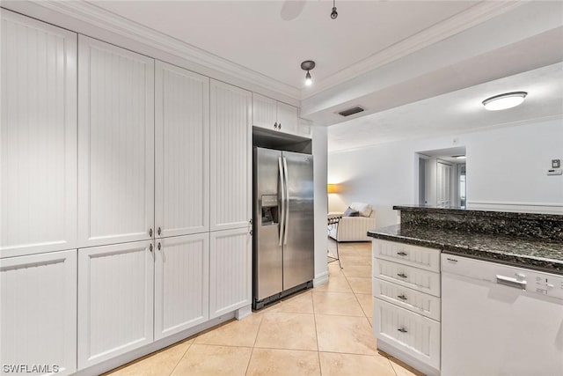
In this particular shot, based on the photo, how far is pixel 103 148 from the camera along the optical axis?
5.29 feet

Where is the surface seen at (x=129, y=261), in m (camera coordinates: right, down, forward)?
(-1.10, 0.53, 1.72)

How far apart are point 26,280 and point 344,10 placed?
2540 mm

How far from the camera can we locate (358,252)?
195 inches

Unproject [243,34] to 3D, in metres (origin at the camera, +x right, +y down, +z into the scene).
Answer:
(-0.29, -1.16, 1.80)

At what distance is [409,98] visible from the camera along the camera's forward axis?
225 cm

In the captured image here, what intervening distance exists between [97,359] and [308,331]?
1.59 meters

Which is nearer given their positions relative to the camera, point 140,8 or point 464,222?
point 140,8

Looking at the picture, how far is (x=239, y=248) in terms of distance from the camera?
7.72ft

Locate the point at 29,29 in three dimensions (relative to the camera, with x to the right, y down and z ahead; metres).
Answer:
(-1.47, -0.92, 1.39)

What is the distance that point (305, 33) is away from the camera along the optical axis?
1787mm

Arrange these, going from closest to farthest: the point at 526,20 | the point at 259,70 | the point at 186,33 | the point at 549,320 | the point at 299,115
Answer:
1. the point at 549,320
2. the point at 526,20
3. the point at 186,33
4. the point at 259,70
5. the point at 299,115

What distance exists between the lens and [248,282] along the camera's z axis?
2422mm

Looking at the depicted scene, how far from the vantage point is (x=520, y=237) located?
1665 mm

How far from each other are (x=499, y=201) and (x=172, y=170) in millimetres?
5760

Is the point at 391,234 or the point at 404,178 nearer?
the point at 391,234

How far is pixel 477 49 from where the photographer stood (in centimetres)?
157

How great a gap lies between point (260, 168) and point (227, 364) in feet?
5.51

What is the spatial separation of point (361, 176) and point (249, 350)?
5826mm

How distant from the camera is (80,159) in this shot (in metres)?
1.53

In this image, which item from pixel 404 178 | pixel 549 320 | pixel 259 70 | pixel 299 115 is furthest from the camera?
pixel 404 178

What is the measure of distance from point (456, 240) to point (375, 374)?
42.6 inches
